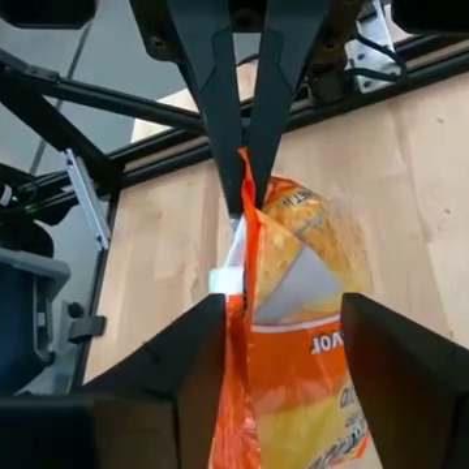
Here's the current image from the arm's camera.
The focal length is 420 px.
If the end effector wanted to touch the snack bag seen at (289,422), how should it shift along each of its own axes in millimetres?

right: 2, down: 25, back: 14

